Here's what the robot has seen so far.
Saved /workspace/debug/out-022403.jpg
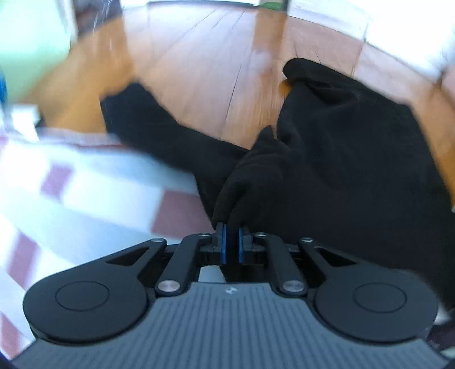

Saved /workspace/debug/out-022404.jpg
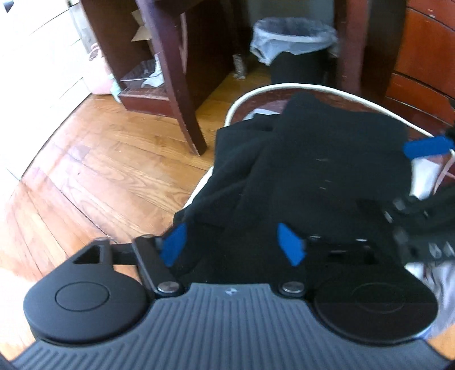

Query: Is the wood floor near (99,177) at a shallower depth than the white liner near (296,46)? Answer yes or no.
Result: no
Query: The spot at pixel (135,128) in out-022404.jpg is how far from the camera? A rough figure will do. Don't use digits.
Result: six hundred eighty-nine millimetres
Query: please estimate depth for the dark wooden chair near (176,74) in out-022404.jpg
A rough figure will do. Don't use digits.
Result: four hundred twenty-two millimetres
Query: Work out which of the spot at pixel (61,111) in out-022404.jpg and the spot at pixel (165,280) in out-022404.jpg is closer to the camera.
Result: the spot at pixel (165,280) in out-022404.jpg
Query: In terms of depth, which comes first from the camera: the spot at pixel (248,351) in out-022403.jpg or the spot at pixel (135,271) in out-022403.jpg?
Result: the spot at pixel (248,351) in out-022403.jpg
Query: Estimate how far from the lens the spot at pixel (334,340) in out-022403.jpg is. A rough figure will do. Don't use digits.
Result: forty-one millimetres
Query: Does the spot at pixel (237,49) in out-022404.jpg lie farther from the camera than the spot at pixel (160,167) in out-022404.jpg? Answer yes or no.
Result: yes
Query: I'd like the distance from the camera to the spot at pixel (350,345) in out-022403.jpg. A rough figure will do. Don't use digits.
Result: thirty-six millimetres
